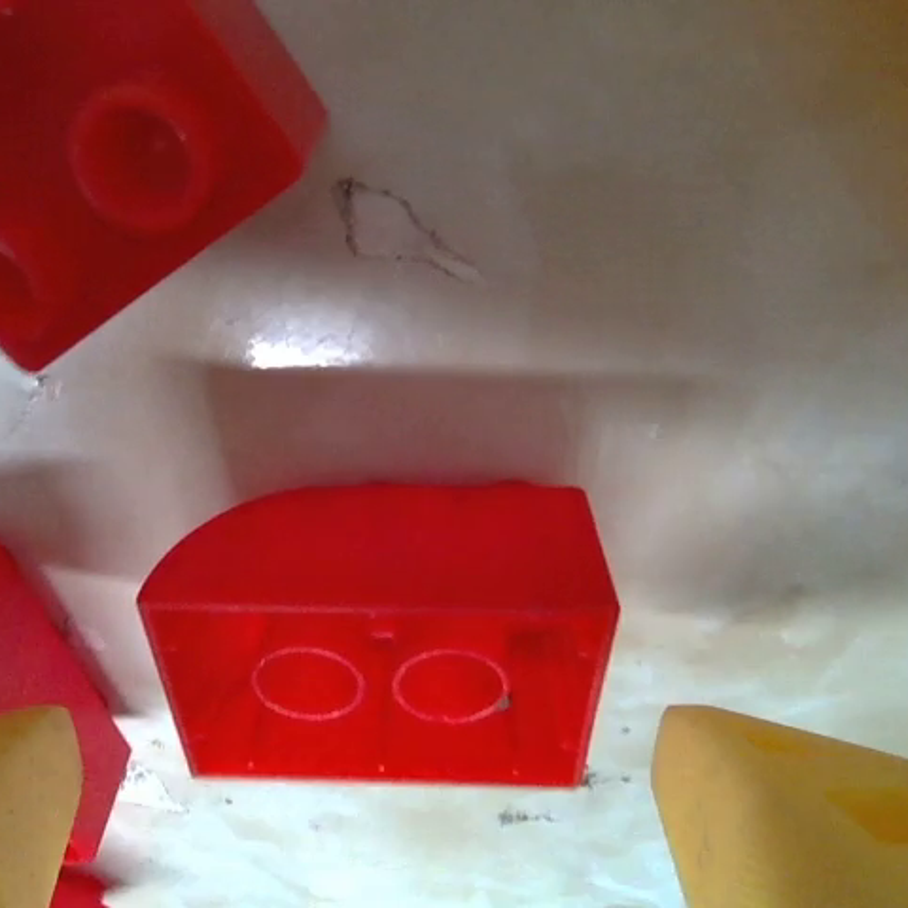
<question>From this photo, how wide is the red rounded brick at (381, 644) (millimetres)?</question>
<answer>48 mm.</answer>
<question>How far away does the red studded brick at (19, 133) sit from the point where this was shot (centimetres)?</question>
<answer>5.1 cm.</answer>
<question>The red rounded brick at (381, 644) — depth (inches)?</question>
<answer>3.1 in.</answer>
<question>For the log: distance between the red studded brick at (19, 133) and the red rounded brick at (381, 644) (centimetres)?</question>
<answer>5.6 cm.</answer>
